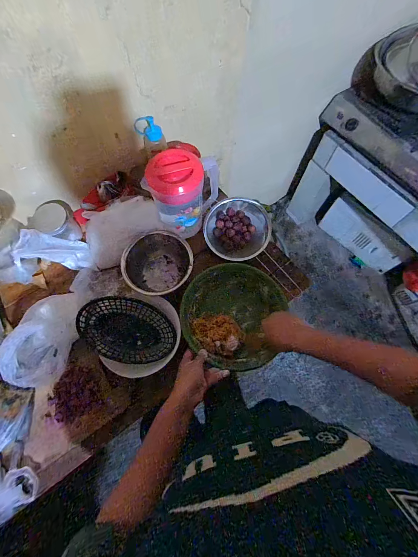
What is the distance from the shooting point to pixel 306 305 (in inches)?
60.12

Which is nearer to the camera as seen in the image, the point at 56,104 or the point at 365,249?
the point at 56,104

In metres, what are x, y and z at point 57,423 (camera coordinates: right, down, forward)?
(-0.331, 0.315, 0.588)

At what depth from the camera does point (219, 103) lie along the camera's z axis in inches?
31.62

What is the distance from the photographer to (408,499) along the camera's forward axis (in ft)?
0.736

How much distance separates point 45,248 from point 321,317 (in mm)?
1364

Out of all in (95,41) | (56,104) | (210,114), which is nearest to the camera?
(95,41)

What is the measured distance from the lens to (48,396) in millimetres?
604

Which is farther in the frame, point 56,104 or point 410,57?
point 410,57

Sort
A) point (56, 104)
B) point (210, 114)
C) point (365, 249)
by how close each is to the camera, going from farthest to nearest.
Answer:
point (365, 249) > point (210, 114) > point (56, 104)

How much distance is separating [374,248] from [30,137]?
1.653m

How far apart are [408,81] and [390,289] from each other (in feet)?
3.389

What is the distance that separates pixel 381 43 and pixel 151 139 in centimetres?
103.1

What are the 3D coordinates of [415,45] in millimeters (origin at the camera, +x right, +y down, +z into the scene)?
(738, -839, 918)

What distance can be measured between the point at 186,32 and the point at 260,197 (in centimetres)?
121.8

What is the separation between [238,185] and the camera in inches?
67.96

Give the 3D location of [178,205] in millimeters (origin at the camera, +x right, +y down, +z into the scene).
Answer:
(-71, -171, 606)

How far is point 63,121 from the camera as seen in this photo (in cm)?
58.1

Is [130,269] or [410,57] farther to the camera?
[410,57]

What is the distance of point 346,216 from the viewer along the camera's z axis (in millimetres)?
1539

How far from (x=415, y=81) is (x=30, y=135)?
125.5cm

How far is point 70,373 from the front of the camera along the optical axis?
2.005 feet

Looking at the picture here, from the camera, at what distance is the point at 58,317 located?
2.148ft
